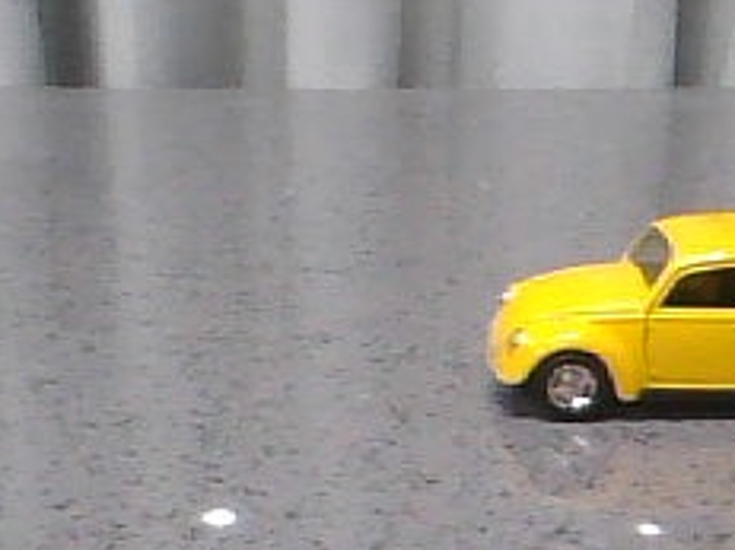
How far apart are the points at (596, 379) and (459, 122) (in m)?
0.494
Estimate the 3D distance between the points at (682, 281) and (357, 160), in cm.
43.4
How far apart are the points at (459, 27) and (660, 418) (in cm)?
49.0
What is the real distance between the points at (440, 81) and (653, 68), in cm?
12.8
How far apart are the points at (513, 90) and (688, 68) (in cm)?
9.1
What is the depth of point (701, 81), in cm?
78.2
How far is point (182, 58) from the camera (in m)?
0.779
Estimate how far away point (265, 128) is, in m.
0.867
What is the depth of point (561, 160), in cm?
76.7
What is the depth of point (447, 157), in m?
0.843
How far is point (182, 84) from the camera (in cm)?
78.2
